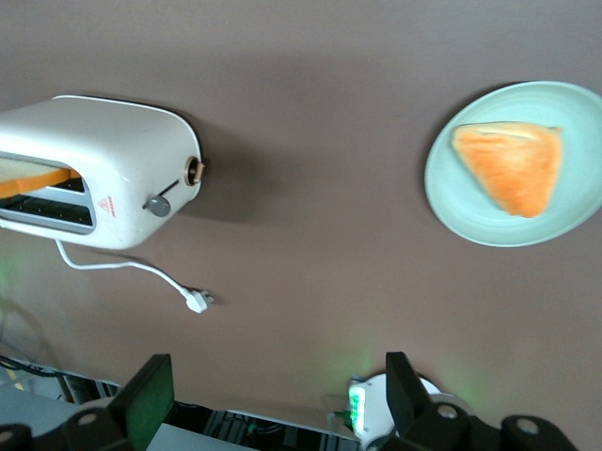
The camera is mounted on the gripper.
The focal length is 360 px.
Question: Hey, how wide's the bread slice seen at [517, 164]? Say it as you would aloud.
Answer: four inches

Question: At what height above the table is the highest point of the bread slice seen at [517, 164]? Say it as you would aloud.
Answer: two inches

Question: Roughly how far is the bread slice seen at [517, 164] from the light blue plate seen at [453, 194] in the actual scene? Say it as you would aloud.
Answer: three inches

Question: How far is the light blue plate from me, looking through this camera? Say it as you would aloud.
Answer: eighteen inches

